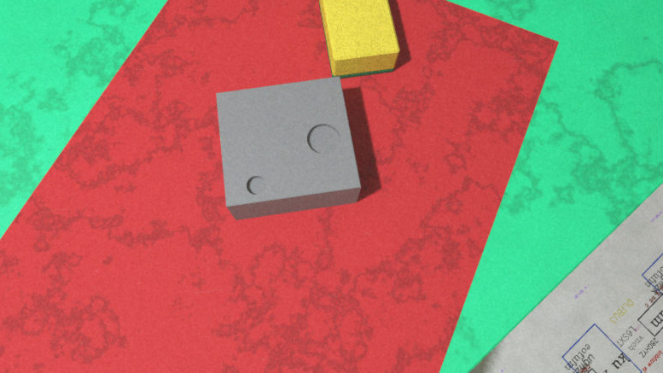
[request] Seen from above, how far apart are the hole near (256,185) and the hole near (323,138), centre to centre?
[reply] 7 centimeters
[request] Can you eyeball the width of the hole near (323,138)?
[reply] 3 centimeters
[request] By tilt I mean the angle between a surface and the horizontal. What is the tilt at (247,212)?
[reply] 90°
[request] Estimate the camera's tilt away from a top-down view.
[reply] 18°
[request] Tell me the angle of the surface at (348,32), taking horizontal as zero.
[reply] 0°
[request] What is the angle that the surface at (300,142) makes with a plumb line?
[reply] 90°
